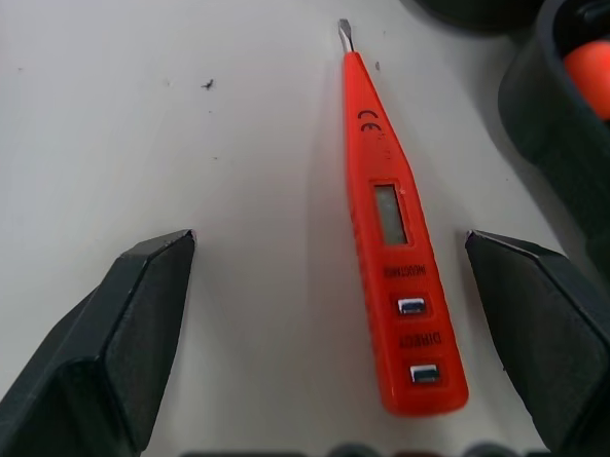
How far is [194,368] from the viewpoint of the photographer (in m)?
0.090

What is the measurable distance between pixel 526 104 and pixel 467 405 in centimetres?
7.3

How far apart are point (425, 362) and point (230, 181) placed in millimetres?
64

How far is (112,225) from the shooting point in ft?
0.334

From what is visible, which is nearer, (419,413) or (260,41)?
(419,413)

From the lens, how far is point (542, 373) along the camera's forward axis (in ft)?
0.237

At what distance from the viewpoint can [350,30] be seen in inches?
4.96

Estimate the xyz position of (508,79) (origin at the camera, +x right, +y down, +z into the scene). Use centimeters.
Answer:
(5.3, -3.9, 10.6)

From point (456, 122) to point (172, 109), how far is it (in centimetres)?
8.1

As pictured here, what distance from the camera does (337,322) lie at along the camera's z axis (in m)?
0.095

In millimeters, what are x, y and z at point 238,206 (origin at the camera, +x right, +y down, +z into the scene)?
(-17, -6, 104)

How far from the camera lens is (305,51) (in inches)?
4.87

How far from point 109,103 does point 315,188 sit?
2.55 inches

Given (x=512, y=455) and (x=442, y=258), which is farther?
(x=442, y=258)

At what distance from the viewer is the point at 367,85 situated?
0.362 ft

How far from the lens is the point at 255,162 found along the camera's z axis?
10.9 cm

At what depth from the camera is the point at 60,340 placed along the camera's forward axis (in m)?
0.061

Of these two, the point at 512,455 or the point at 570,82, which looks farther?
the point at 570,82

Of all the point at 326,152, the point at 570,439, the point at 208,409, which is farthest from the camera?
the point at 326,152

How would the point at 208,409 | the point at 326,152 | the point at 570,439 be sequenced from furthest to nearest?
the point at 326,152
the point at 208,409
the point at 570,439

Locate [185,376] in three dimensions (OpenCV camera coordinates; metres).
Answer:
(-0.026, 0.033, 0.089)

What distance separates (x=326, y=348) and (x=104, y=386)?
0.159 ft

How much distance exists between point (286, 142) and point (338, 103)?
0.020 metres
